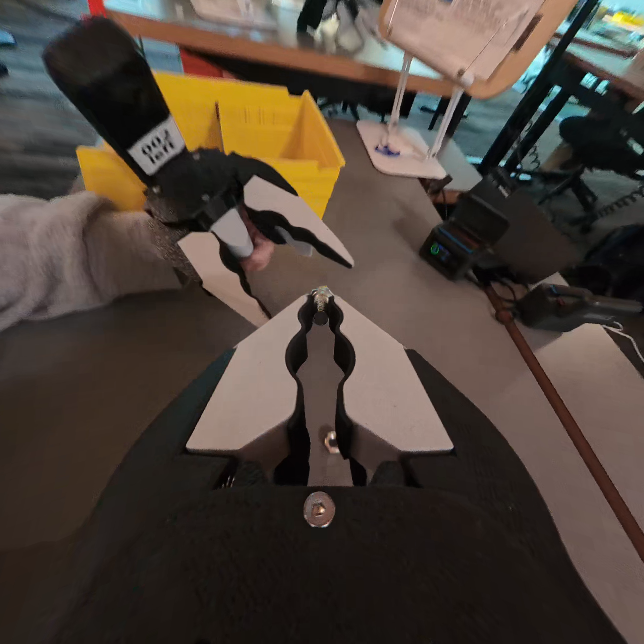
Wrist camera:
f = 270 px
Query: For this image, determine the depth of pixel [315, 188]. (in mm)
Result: Depth: 361 mm.
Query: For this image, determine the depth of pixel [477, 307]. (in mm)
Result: Depth: 390 mm.
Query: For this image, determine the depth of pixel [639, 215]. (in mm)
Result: Depth: 2289 mm.
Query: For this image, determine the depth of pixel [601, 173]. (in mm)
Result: Depth: 2581 mm.
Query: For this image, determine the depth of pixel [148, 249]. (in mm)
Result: Depth: 266 mm.
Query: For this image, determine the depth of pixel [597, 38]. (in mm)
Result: Depth: 1772 mm.
